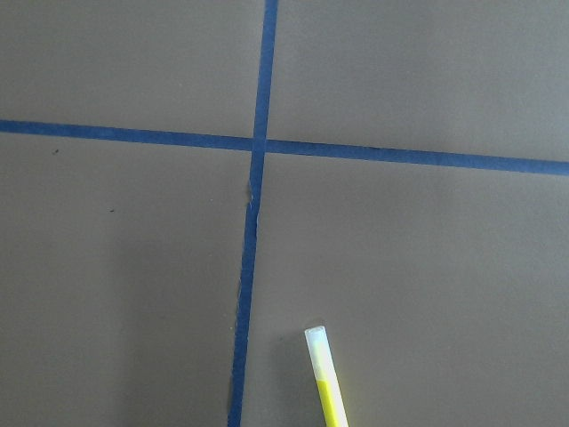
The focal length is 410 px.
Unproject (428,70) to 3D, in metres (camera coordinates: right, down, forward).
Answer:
(0.110, -0.108, 0.314)

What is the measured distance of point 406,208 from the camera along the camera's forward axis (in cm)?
31.3

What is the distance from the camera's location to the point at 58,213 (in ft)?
1.05

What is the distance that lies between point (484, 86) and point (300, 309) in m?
0.22

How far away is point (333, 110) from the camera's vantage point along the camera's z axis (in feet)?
1.03

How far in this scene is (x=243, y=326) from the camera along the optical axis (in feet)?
1.03

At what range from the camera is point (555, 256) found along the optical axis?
1.015ft

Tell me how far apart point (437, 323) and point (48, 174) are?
1.056 ft

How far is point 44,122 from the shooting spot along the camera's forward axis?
32.3 centimetres

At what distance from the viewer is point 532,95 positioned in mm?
312

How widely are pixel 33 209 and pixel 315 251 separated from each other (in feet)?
0.73

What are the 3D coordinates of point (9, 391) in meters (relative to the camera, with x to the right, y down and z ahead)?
(-0.216, 0.141, 0.319)

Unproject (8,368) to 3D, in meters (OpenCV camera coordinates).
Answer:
(-0.217, 0.122, 0.320)

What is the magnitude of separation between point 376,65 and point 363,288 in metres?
0.17

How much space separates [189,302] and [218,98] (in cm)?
16.0

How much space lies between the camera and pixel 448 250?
0.31 metres

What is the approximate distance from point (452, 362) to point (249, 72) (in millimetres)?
270

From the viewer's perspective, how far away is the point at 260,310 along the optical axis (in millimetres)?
315
